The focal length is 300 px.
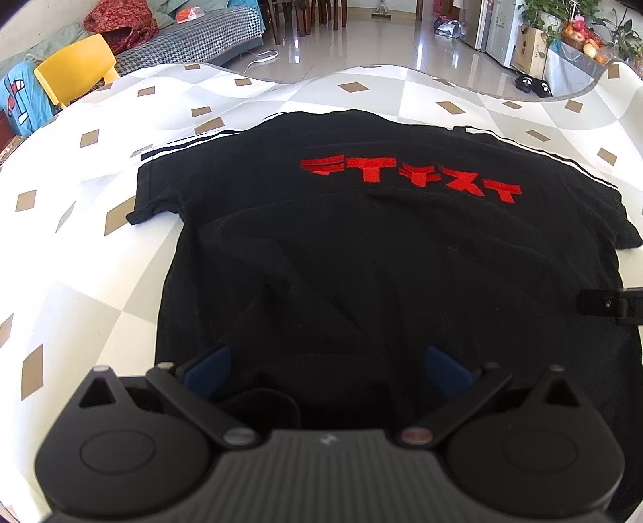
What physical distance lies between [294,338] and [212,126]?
35.9 centimetres

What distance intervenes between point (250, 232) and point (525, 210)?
24.6 centimetres

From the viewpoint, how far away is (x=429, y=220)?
0.736ft

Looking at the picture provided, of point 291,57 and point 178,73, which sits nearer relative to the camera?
point 178,73

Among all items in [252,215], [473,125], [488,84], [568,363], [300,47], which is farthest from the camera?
[300,47]

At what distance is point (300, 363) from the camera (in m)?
0.146

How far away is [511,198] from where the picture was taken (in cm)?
24.3

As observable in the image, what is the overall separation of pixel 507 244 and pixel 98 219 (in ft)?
1.337

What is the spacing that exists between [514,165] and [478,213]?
0.400 feet

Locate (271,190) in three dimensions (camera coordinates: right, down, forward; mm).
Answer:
(-47, -73, 241)

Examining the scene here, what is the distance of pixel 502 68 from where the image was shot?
1597 mm

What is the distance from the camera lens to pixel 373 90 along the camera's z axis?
44.5cm

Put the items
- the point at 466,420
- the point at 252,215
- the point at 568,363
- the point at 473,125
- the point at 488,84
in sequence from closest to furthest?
the point at 466,420
the point at 568,363
the point at 252,215
the point at 473,125
the point at 488,84

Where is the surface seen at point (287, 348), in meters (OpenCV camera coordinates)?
(-0.021, 0.037, 0.150)

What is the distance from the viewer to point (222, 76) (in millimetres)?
634

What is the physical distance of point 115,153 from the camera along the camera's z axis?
0.434m

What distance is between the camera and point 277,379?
0.141 m

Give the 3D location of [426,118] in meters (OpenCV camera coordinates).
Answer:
(0.148, -0.238, 0.388)

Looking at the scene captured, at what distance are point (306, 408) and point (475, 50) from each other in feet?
10.184

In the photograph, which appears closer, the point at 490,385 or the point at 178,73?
the point at 490,385

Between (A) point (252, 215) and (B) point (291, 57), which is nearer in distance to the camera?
(A) point (252, 215)

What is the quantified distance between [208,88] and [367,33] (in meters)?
2.445

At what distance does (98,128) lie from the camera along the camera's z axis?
1.411ft
